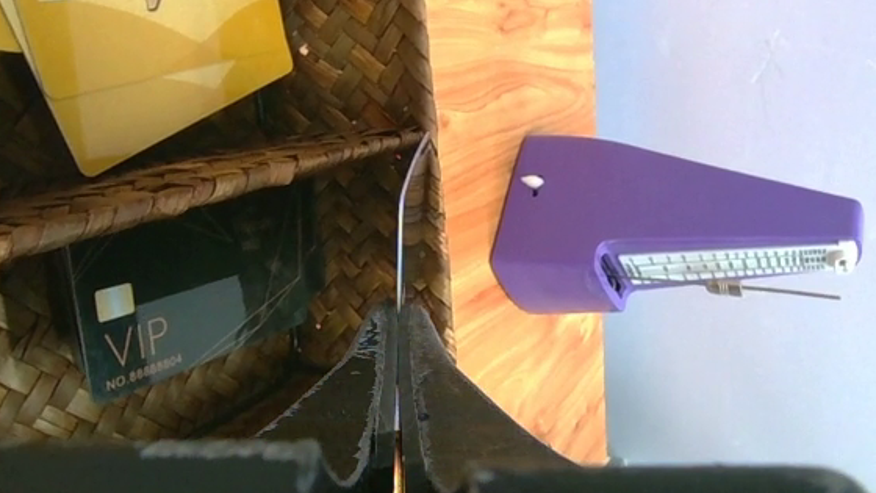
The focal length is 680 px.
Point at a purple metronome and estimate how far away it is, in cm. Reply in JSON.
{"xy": [629, 219], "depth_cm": 40.9}
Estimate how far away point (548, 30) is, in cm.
49.5
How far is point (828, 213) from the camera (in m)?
0.369
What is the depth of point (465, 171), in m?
0.401
